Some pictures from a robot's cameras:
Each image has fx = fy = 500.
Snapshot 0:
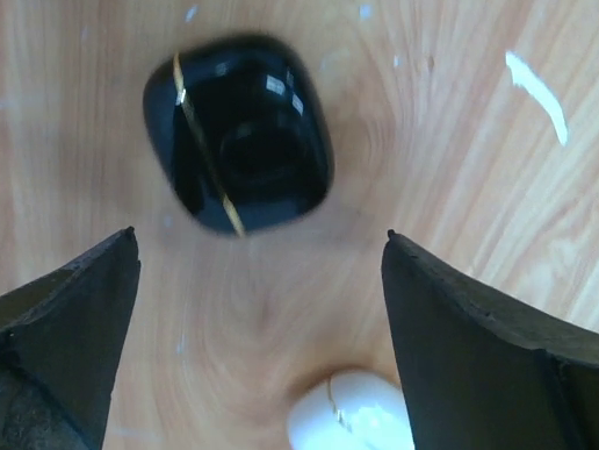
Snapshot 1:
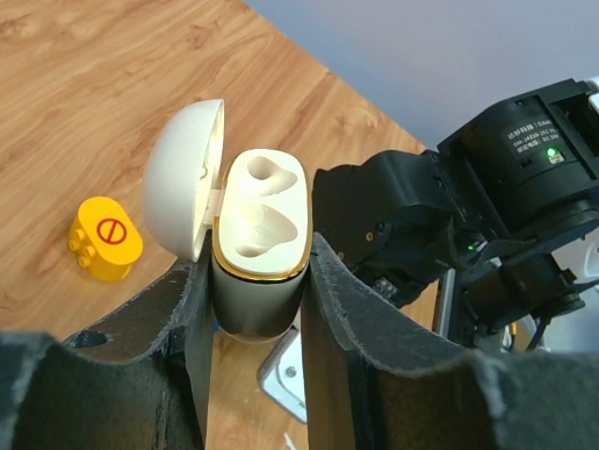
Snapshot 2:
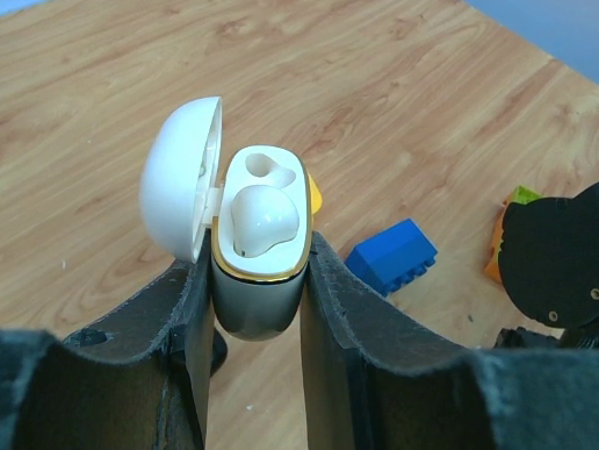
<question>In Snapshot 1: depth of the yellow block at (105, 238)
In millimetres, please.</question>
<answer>Maybe 390 millimeters.</answer>
